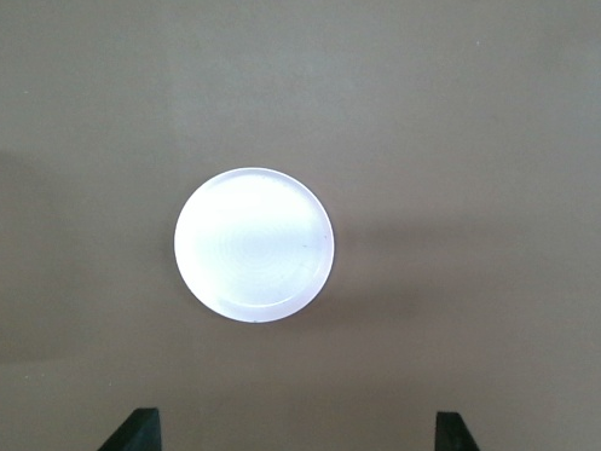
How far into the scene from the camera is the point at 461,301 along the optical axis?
57.4cm

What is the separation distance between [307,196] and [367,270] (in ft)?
0.384

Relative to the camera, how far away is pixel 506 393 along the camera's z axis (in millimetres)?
593

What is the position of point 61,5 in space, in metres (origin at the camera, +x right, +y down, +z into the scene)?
(-0.254, -0.234, 0.530)

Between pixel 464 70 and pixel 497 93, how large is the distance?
0.047 m

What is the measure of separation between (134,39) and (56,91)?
0.106m

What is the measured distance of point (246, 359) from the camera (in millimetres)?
592

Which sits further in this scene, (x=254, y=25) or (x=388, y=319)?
(x=388, y=319)

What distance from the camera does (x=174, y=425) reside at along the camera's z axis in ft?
1.998

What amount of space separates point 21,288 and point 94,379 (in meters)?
0.142

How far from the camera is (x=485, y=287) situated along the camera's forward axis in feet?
1.872

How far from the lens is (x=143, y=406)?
623 millimetres

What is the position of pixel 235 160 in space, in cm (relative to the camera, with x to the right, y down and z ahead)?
(-7.4, -7.5, 55.3)

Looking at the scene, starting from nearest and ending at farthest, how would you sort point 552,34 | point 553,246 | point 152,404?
point 552,34
point 553,246
point 152,404

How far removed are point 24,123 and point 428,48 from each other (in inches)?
18.15

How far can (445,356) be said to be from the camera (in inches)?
23.08

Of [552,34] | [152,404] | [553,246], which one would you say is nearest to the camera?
[552,34]

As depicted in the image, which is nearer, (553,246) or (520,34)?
(520,34)

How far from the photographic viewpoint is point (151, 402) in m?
0.604

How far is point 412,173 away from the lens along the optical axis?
0.550 meters

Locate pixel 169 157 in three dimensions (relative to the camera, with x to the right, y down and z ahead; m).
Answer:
(-0.149, -0.077, 0.554)

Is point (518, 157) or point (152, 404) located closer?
point (518, 157)

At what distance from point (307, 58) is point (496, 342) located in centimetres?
42.0
